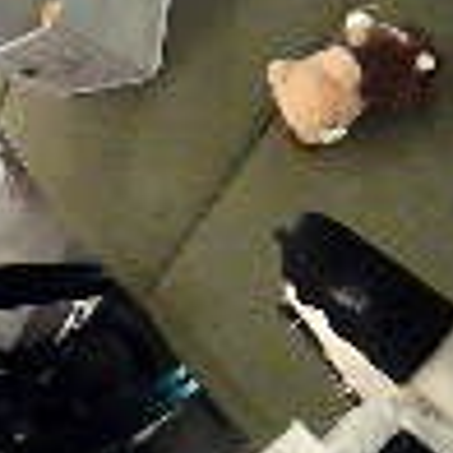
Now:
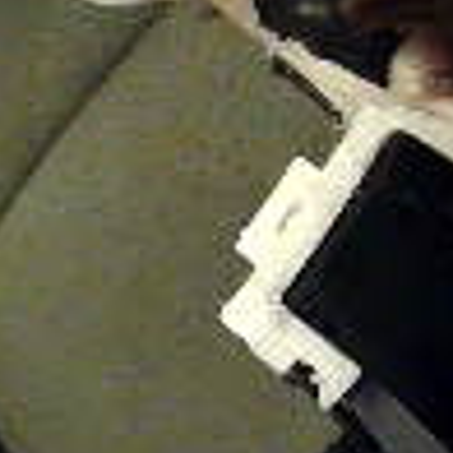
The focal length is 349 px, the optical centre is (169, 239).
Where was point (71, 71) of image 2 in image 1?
[252, 117]
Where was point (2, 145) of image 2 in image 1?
[210, 163]
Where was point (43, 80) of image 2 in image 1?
[235, 123]
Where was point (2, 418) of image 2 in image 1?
[202, 351]
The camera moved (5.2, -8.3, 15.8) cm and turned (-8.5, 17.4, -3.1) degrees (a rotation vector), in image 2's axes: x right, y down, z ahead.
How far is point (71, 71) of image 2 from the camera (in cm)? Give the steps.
Same point in image 1: (252, 117)
Lens distortion: too large to triangulate
Depth by eye ≈ 20.7 cm
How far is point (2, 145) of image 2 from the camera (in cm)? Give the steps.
Same point in image 1: (210, 163)
Lens distortion: too large to triangulate
Depth by eye ≈ 22.9 cm
